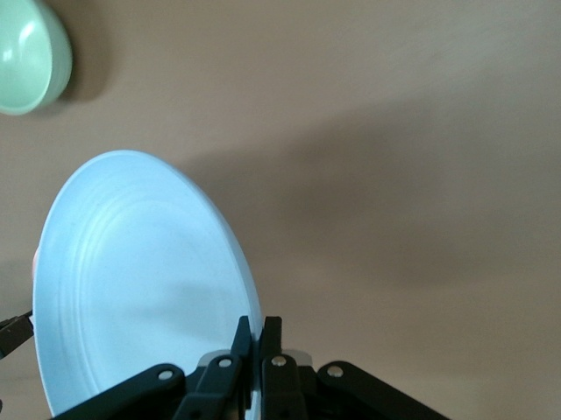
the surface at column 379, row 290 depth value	371 mm
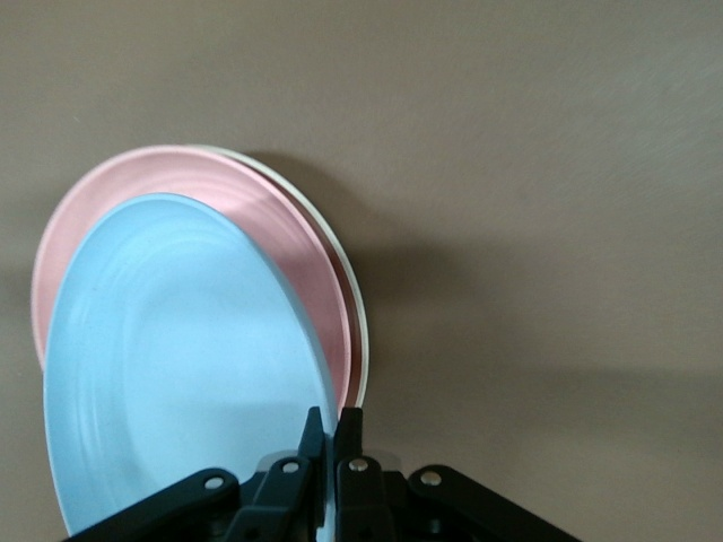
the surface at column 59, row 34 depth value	276 mm
